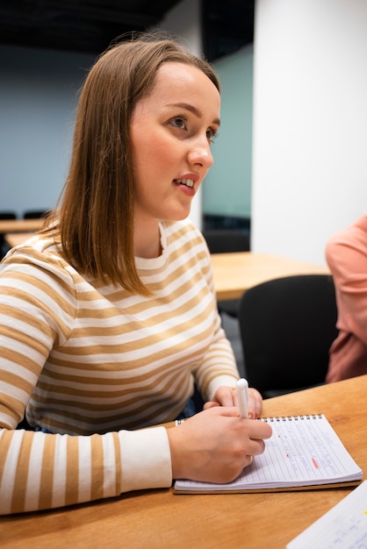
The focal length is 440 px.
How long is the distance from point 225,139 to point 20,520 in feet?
13.5

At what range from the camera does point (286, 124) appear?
3387mm

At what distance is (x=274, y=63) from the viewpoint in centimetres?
341

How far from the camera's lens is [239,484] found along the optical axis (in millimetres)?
626

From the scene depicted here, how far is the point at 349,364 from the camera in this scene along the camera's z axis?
127cm

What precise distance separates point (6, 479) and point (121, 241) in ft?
1.44

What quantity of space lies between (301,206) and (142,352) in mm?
2770

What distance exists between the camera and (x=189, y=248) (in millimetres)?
1139

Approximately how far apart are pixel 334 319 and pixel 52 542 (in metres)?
1.16

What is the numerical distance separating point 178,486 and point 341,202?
286cm

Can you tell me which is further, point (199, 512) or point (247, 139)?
point (247, 139)

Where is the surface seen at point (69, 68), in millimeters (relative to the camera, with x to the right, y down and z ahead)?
(-1662, -3010, 6473)

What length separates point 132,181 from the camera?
0.82m

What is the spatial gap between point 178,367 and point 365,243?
0.69 meters

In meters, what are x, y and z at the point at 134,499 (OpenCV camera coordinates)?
(-0.07, 0.31, 0.61)

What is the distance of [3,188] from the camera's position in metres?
6.38

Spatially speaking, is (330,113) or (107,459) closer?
(107,459)

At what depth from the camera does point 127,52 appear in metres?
0.84

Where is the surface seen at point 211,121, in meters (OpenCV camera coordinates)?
(0.05, -0.30, 0.86)

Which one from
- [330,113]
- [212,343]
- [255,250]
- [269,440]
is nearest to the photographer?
[269,440]

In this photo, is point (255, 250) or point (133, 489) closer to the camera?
point (133, 489)

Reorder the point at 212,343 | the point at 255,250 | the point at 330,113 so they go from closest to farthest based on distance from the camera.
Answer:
the point at 212,343 < the point at 330,113 < the point at 255,250

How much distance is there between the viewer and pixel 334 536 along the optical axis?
525mm
